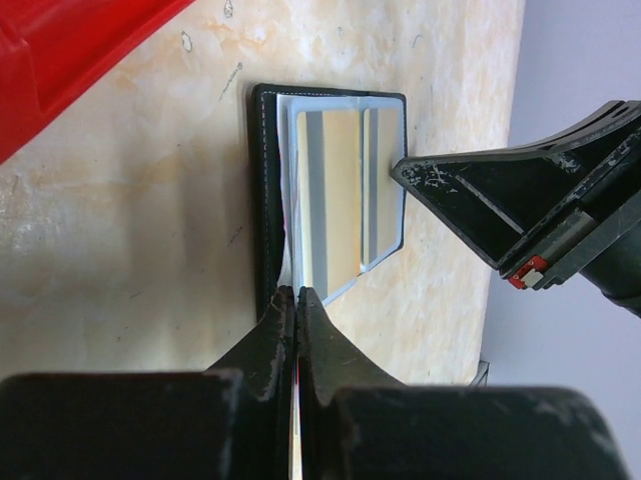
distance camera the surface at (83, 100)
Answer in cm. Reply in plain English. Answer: Relative to the camera, the surface at (83, 100) sits at a depth of 10.8 centimeters.
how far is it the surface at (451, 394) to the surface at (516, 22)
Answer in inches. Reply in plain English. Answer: As the crow flies, the surface at (451, 394) to the surface at (516, 22) is 27.2 inches.
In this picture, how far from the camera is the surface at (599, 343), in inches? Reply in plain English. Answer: In this image, the depth of the surface at (599, 343) is roughly 26.4 inches.
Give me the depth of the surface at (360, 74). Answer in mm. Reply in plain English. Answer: The camera sees the surface at (360, 74) at a depth of 235 millimeters.
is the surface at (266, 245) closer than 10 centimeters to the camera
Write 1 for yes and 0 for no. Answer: 0
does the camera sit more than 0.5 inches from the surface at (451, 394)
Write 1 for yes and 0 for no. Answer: 1
